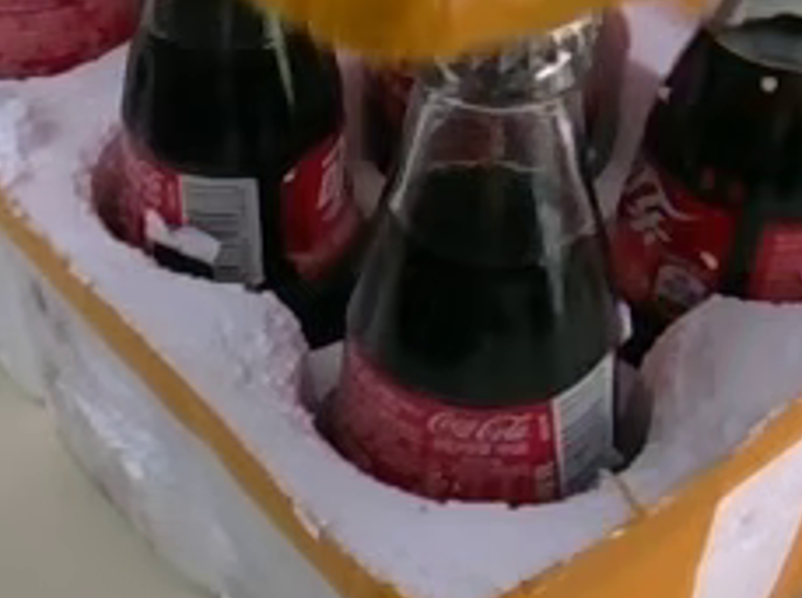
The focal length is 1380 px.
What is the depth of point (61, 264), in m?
0.298
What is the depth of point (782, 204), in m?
0.265
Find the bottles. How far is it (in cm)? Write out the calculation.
Location: (488, 312)
Edge pixels: (357, 280), (608, 257)
Size in pixels = sqrt((608 - 357)^2 + (280 - 257)^2) = 252 px
Actual size: about 4.3 cm
Depth = focal length * actual size / size in pixels = 1380 * 4.3 / 252 = 23.5 cm
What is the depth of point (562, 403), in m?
0.237
